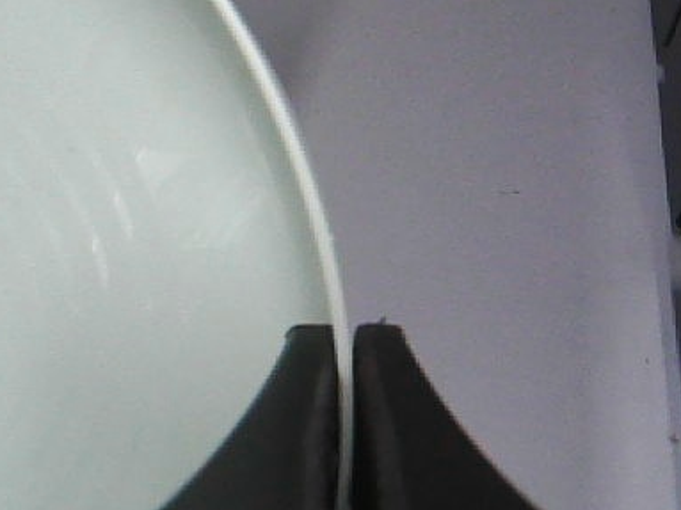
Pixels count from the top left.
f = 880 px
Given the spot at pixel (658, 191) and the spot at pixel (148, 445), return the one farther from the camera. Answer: The spot at pixel (658, 191).
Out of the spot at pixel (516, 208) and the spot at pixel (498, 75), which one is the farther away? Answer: The spot at pixel (498, 75).
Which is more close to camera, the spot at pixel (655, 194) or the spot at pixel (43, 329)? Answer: The spot at pixel (43, 329).
